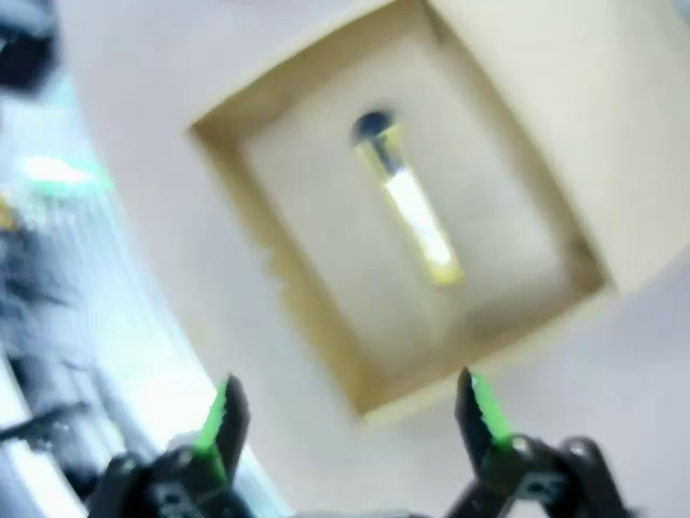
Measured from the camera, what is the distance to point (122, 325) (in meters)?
0.548

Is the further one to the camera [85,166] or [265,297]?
[85,166]

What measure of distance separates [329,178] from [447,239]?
0.107m

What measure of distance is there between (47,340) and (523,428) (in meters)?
0.787

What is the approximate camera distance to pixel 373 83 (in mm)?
297

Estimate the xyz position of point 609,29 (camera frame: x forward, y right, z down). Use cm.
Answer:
(19.0, 18.4, -16.6)

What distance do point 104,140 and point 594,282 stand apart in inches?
18.59

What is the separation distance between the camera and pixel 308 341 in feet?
0.816

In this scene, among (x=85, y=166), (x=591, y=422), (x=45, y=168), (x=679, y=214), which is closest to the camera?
(x=679, y=214)

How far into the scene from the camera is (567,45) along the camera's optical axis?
0.636 ft

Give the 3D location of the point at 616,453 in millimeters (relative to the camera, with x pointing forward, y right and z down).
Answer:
(274, 252, 172)

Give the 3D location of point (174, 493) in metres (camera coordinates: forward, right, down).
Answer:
(0.080, -0.043, 0.056)

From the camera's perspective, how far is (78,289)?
1.844 ft

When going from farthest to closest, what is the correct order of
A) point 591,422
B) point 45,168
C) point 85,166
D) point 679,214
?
1. point 85,166
2. point 45,168
3. point 591,422
4. point 679,214

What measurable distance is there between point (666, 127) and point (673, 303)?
0.519 ft

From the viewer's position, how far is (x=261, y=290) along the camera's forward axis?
1.103 ft

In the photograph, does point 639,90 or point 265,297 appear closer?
point 639,90

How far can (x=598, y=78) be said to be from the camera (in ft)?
0.634

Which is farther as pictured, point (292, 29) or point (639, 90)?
point (292, 29)

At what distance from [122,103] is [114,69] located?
0.049 meters

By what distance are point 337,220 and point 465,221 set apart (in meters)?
0.101

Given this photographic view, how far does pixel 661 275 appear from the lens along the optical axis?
25.8cm

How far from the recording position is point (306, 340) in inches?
9.76
